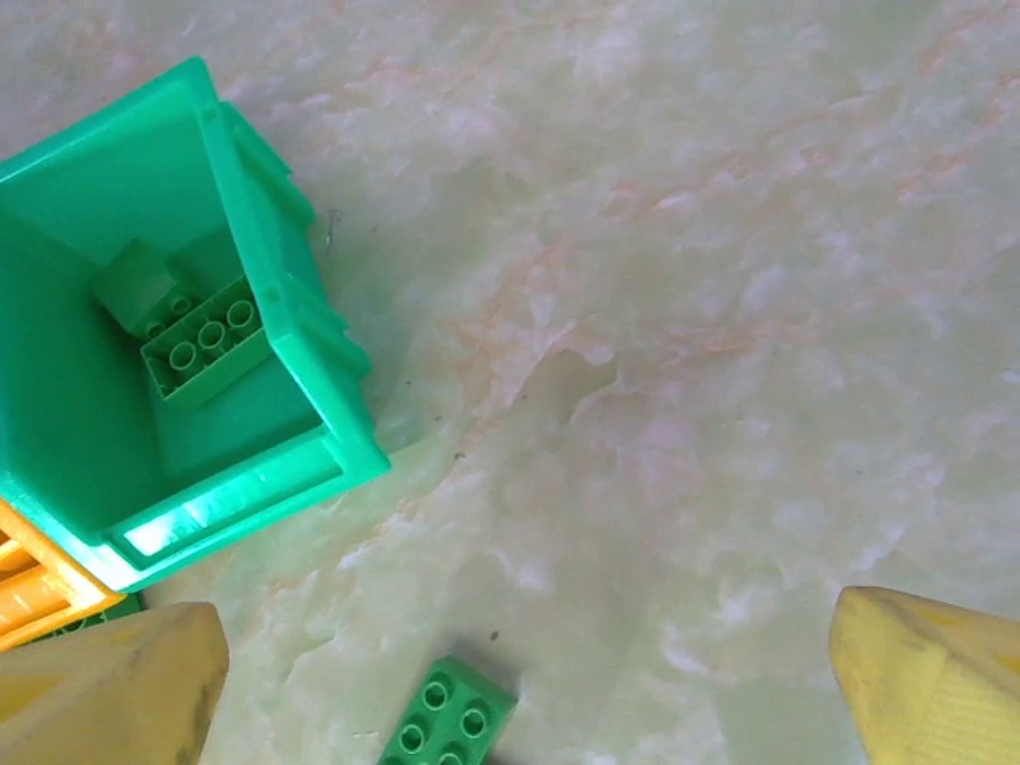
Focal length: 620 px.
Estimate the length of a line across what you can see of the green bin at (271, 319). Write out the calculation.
Real size ~ 18.5 cm
Edges: (52, 137), (244, 536)
Size in the image = sqrt((244 - 52)**2 + (536 - 137)**2) = 443 px
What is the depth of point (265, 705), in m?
0.250
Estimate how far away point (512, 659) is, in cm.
23.4
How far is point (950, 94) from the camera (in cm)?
25.7
